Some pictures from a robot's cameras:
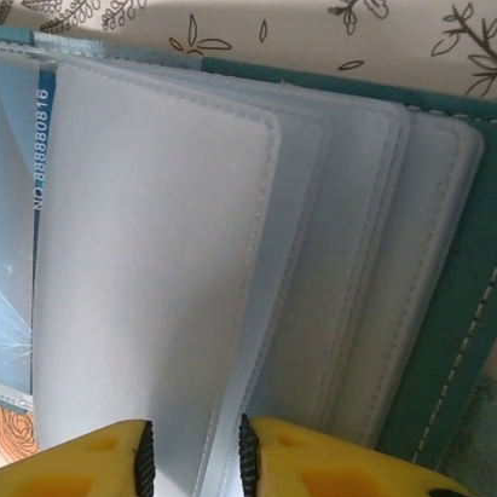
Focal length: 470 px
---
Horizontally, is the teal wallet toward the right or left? right
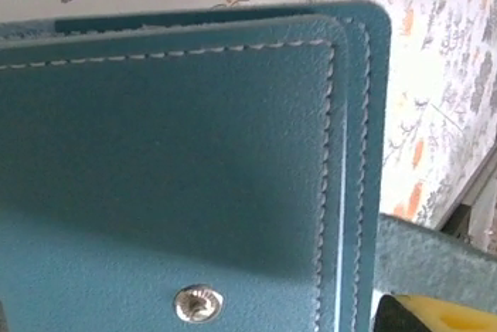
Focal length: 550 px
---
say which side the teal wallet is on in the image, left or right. left
